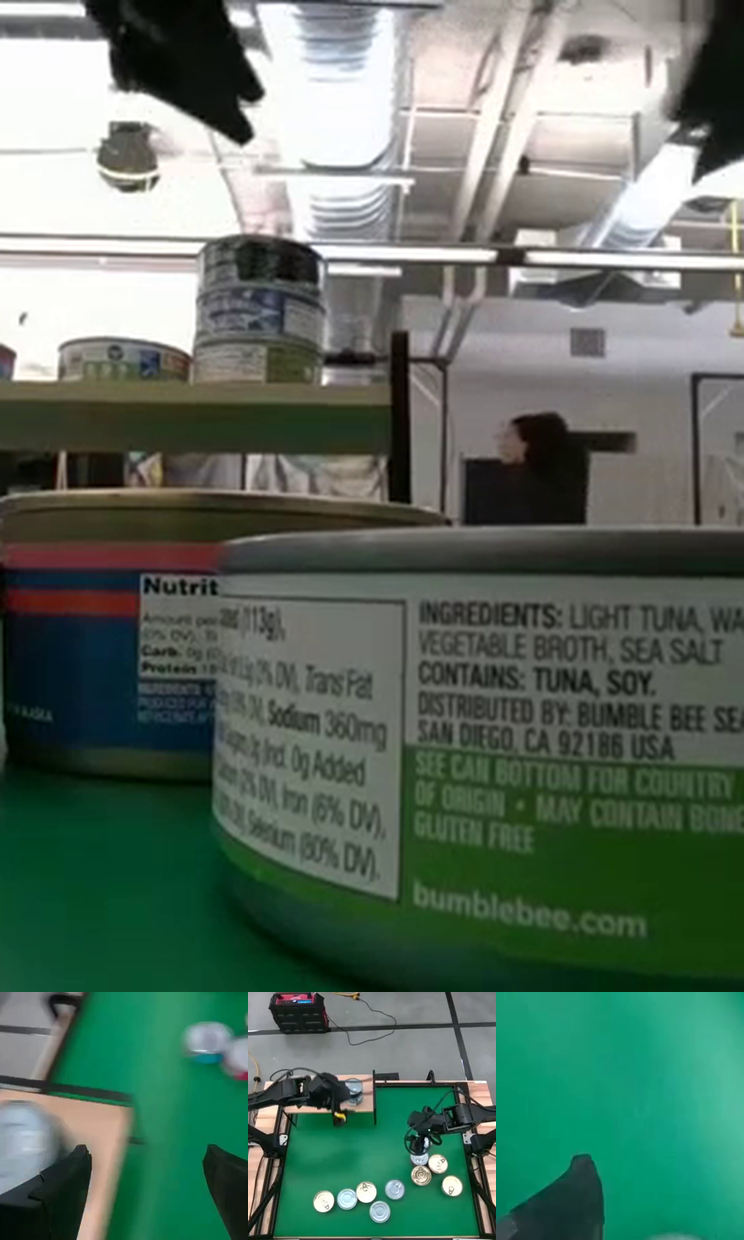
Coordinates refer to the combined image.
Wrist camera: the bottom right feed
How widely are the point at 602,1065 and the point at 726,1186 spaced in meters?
0.130

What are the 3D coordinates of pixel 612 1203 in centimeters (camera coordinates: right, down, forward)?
(-0.5, 6.3, 31.5)

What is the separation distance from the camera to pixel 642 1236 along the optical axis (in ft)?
1.006

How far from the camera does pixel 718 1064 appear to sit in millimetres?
323

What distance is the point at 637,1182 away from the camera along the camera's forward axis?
31.5 cm

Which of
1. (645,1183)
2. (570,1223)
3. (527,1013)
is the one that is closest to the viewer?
(570,1223)

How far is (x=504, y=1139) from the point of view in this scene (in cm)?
33.6

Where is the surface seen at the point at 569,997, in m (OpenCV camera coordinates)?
(-0.040, -0.096, 0.351)

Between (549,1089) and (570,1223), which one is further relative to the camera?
(549,1089)

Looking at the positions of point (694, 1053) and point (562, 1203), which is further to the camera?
point (694, 1053)

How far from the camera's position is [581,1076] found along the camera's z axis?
33.7 cm

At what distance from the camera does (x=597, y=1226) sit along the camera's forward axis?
0.098 meters

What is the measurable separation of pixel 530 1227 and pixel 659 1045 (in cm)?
27.5

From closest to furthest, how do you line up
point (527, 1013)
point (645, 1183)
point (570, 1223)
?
point (570, 1223)
point (645, 1183)
point (527, 1013)

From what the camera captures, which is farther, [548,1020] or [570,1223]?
[548,1020]

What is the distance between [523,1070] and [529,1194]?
9.5 centimetres

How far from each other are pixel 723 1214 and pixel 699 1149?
4.9 cm

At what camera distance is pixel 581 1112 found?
331 millimetres

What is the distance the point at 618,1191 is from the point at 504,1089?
120 mm

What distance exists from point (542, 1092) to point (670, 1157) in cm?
11.0

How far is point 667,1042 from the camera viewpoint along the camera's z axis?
1.089 ft

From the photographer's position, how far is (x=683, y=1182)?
310 millimetres

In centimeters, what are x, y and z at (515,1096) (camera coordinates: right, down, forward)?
(-8.0, -1.6, 34.2)
